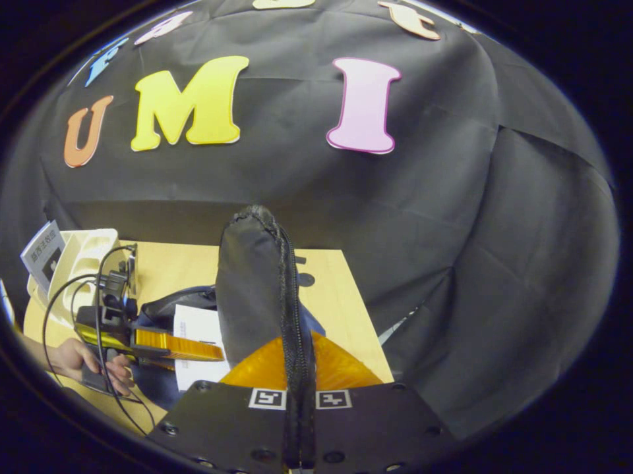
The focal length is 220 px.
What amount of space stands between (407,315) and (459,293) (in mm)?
331

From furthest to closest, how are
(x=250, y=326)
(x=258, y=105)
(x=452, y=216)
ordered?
(x=452, y=216) > (x=258, y=105) > (x=250, y=326)

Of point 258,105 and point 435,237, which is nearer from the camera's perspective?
point 258,105

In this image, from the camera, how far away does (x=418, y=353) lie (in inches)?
32.29

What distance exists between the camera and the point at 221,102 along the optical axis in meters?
0.415

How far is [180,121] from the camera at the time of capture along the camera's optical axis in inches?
16.74

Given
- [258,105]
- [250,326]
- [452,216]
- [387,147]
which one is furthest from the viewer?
[452,216]

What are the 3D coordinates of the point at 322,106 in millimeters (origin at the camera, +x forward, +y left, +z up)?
(440, -22, 359)

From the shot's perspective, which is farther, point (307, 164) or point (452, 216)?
point (452, 216)

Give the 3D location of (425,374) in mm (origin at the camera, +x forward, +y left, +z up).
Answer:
(726, -541, -709)

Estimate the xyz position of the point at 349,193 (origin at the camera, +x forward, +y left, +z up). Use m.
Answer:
(0.598, -0.093, 0.139)

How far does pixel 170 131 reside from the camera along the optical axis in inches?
17.14

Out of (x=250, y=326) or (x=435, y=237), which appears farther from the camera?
(x=435, y=237)

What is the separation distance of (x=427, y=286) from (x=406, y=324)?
1.008 feet

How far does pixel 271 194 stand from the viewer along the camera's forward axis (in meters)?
0.574

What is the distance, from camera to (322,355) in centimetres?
10.0

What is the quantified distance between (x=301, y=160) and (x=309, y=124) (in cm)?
11.2

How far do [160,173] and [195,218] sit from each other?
0.199m

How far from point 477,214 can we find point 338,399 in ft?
2.702

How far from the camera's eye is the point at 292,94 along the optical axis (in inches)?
16.64

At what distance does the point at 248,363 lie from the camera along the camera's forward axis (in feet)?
0.287

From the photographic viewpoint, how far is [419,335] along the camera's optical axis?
85.3 cm

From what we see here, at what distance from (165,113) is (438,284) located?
1.180m
